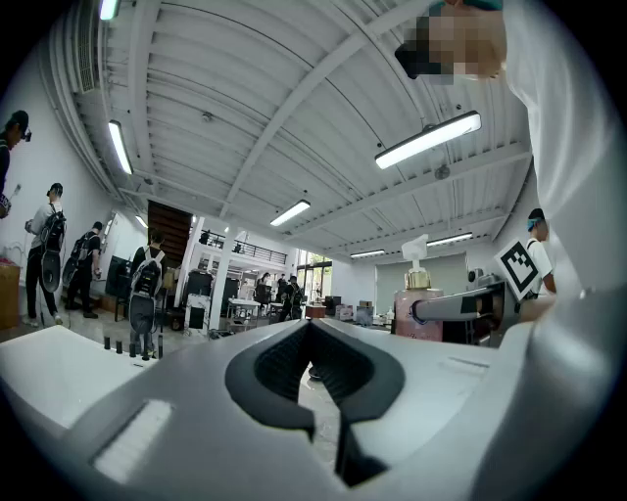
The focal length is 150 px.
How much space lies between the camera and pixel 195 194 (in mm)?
2660

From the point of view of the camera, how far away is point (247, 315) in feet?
12.218

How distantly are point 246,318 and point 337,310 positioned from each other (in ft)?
12.412

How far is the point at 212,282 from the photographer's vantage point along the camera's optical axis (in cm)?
334.1

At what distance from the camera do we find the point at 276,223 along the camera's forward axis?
10.099 ft

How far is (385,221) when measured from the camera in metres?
3.253

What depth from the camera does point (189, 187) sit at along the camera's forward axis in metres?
2.299

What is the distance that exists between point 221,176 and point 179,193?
145.5cm

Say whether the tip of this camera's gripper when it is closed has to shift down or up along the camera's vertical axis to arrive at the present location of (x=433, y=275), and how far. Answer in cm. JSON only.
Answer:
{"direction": "down", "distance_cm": 96.5}

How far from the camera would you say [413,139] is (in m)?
1.050

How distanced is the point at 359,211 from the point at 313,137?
1.553m

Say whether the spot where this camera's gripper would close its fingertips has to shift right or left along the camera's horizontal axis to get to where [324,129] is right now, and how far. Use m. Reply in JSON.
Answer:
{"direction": "right", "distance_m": 0.142}

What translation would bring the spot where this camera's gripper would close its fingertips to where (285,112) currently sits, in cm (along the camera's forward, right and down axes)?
(100.6, -26.0, -137.4)

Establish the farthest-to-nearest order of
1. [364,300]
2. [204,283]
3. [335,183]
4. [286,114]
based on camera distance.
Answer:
1. [364,300]
2. [204,283]
3. [335,183]
4. [286,114]

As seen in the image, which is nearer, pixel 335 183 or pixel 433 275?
pixel 335 183

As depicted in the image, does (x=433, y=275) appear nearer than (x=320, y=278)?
Yes

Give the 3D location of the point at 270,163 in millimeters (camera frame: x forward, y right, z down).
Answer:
(1942, -594, -1229)

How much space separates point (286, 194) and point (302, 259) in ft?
14.644

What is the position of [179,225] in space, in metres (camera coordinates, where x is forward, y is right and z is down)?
(3.225, -3.617, -0.610)

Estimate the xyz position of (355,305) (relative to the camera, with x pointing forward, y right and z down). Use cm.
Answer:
(598.4, 188.5, 252.6)

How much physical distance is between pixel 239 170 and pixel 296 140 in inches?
43.27

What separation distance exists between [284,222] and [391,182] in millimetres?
2654

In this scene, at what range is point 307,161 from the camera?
1.883 meters

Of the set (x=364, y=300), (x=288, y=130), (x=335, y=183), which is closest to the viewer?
(x=288, y=130)

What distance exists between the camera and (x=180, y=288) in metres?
2.701

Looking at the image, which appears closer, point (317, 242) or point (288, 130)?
point (288, 130)

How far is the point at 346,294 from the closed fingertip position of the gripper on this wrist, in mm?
6757
